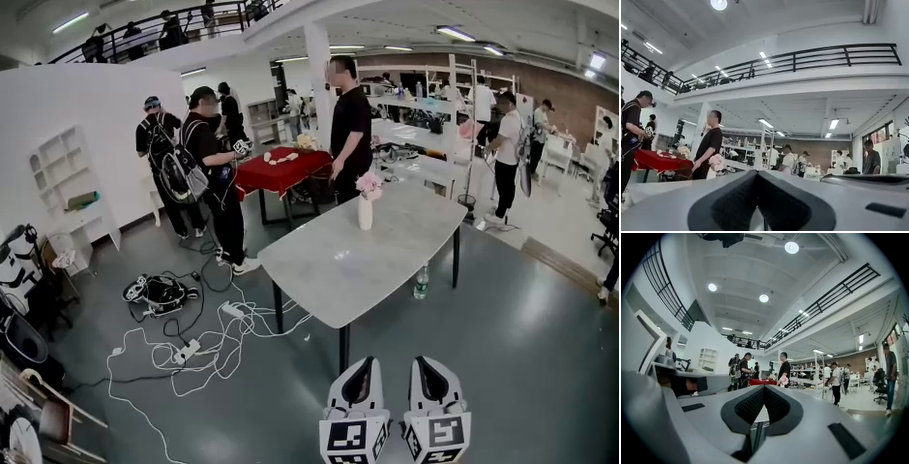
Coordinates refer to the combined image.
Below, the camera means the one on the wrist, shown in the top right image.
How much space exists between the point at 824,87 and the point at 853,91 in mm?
572

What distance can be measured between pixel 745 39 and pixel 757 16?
1.188 metres

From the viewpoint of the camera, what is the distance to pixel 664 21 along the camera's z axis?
12.213ft

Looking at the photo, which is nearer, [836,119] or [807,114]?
[836,119]

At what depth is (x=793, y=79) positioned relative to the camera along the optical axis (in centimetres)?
247.0

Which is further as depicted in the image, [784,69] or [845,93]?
[784,69]

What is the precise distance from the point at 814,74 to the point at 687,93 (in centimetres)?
420.0

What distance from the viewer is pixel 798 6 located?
3375 mm

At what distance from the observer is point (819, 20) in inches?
119.82

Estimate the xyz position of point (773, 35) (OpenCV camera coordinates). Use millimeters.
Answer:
(300, -2689, 3638)

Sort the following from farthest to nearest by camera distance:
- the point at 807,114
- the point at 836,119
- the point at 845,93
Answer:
1. the point at 807,114
2. the point at 836,119
3. the point at 845,93

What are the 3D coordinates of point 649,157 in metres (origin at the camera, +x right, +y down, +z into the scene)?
(-1.667, 0.622, 1.295)

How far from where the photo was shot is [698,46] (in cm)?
530.0

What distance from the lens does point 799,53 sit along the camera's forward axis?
2.907m

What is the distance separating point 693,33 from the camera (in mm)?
4704

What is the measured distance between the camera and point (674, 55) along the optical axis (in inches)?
230.78

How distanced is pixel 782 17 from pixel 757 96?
126.44 inches
